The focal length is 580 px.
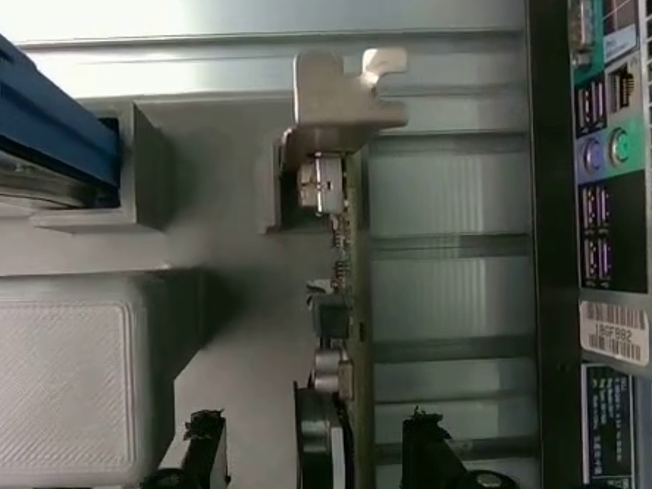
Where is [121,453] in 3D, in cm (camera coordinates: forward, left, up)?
(7.4, 2.7, -2.8)

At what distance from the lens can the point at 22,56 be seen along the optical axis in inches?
4.24

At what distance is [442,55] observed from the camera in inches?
9.01

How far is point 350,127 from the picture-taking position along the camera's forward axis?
0.10m

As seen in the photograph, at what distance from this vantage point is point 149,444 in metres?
0.08

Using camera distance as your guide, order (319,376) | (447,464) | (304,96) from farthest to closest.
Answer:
1. (319,376)
2. (447,464)
3. (304,96)

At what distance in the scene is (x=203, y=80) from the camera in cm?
22.2

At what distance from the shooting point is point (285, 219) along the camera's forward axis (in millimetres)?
194

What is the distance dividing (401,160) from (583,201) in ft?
0.22

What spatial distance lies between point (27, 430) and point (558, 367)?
18.8 centimetres

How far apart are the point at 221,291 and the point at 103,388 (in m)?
0.14

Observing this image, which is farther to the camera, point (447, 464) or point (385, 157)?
point (385, 157)

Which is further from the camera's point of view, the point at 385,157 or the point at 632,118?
the point at 385,157

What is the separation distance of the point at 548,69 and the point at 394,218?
0.247 feet

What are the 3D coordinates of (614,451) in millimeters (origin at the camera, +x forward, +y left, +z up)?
(213, -104, -75)

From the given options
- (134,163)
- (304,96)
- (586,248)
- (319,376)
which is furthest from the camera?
(586,248)

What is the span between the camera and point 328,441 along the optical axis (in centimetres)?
14.2

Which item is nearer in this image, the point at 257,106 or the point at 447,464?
the point at 447,464

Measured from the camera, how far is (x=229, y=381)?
216 millimetres

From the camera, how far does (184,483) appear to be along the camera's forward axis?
10.1 centimetres

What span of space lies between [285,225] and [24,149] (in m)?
0.10

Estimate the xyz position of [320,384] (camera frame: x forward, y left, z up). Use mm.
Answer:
(150, 1, -36)
